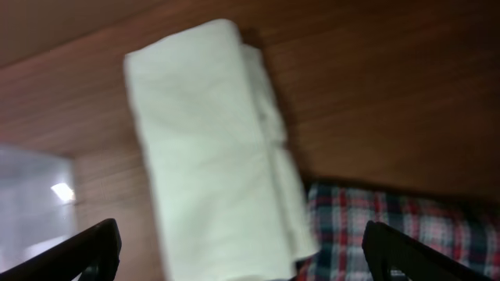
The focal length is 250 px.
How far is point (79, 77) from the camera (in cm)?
39.3
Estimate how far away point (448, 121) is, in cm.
31.2
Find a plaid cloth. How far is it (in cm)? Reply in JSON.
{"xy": [457, 229], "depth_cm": 26.2}
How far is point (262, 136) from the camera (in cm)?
30.3
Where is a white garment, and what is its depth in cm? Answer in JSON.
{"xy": [235, 235], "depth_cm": 28.8}
